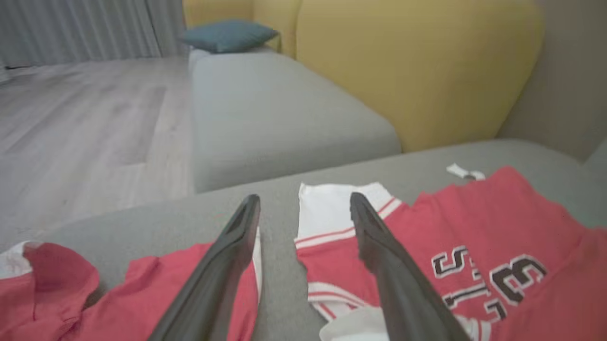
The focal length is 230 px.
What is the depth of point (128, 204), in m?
0.84
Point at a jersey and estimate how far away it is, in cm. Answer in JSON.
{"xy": [473, 228], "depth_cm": 29.2}
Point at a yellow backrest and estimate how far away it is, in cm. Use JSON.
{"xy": [417, 71], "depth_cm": 61.5}
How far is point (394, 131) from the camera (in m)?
0.69
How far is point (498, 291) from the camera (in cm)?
23.5
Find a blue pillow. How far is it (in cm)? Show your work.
Location: (227, 35)
Opposite edges: (179, 39), (278, 33)
Size in pixels = sqrt((278 - 179)**2 + (39 - 33)**2) = 99 px
Real size ~ 62.5 cm
Depth = focal length * real size / size in pixels = 230 * 62.5 / 99 = 145.2 cm
